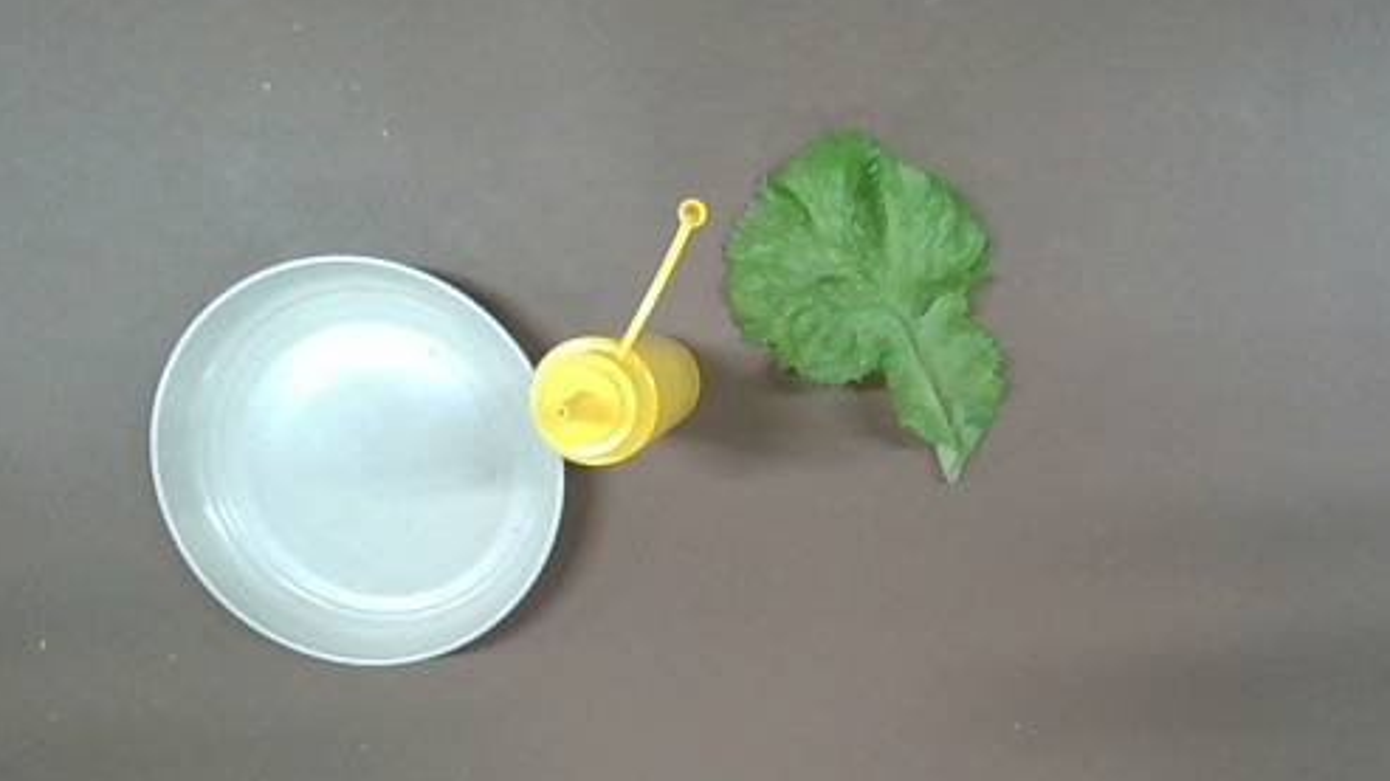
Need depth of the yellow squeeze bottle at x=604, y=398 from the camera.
Looking through the camera, the yellow squeeze bottle at x=604, y=398 is about 39.5 cm away.
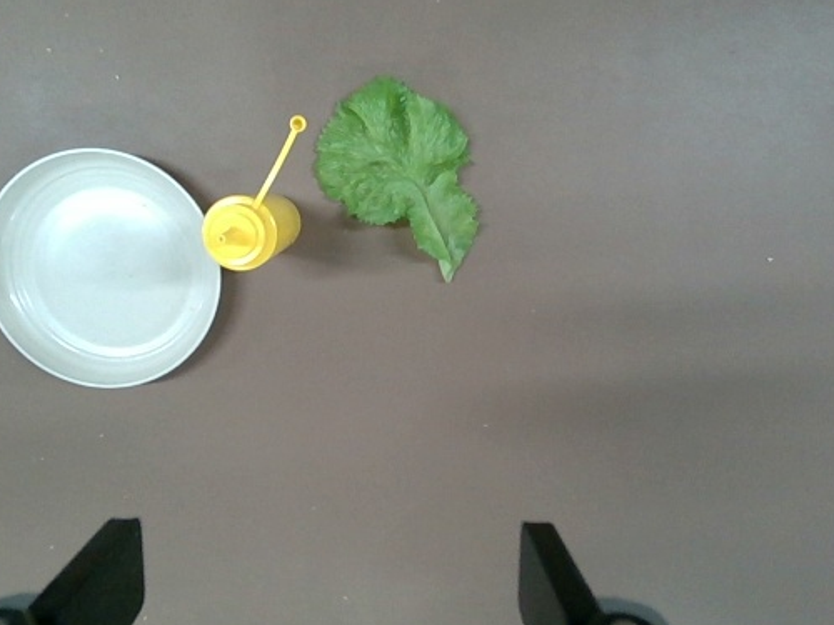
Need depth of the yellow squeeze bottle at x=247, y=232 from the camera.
Looking through the camera, the yellow squeeze bottle at x=247, y=232 is about 40.1 cm away.
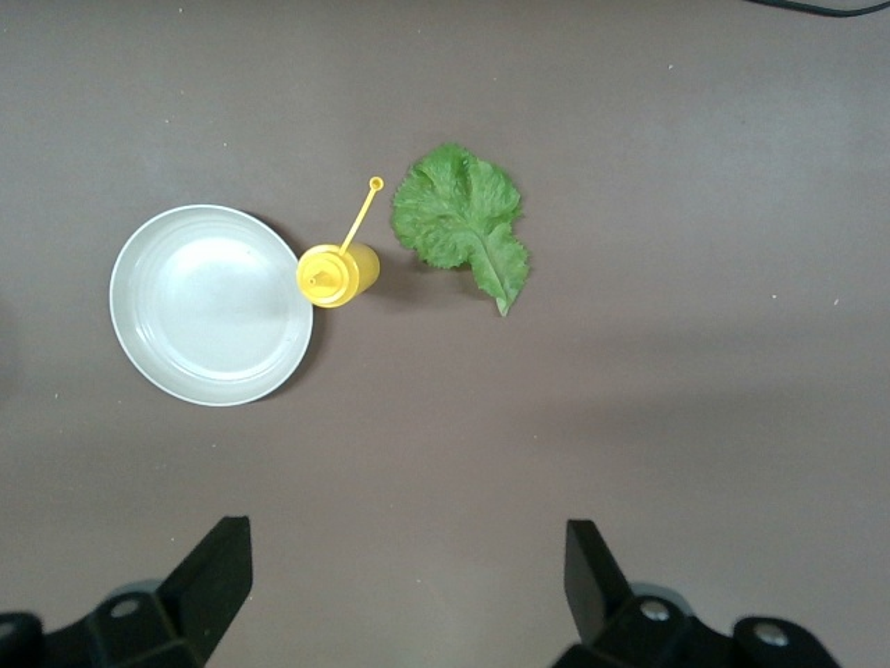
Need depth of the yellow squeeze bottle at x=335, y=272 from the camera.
Looking through the camera, the yellow squeeze bottle at x=335, y=272 is about 39.6 cm away.
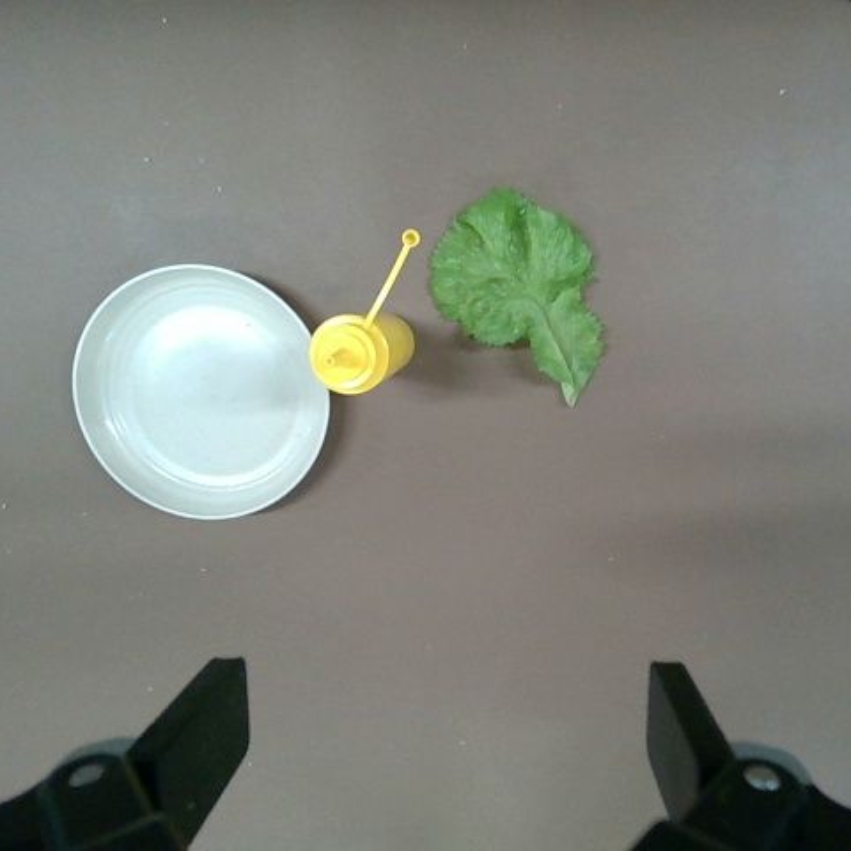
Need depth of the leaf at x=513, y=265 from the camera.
Looking through the camera, the leaf at x=513, y=265 is about 51.8 cm away.
